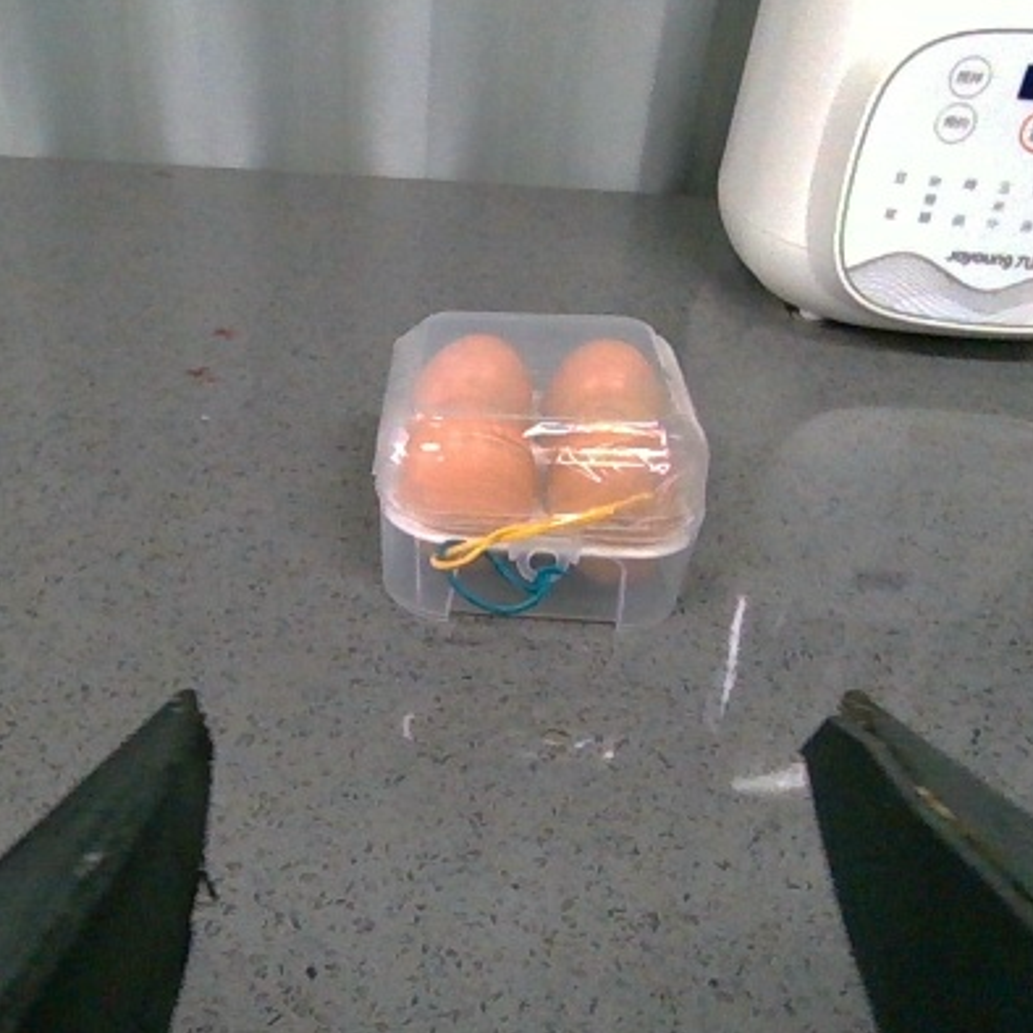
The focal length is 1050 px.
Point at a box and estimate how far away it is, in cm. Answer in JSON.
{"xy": [538, 454], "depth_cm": 31.3}
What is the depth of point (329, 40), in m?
0.704
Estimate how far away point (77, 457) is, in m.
0.398
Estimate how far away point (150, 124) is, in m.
0.739
